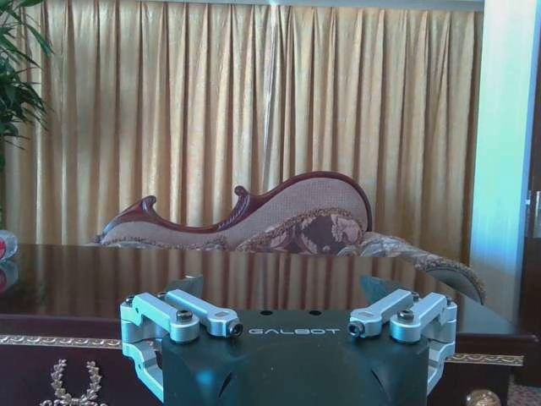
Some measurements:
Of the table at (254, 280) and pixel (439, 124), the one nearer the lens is the table at (254, 280).
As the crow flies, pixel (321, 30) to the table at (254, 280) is 2.44 m.
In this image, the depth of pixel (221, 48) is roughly 2.50 m.
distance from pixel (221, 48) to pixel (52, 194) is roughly 1.73 m
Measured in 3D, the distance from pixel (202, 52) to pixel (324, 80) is 0.95 m.
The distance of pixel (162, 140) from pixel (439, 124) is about 2.15 m.
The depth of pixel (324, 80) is 2.55 m.
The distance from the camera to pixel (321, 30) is 2.52 m.
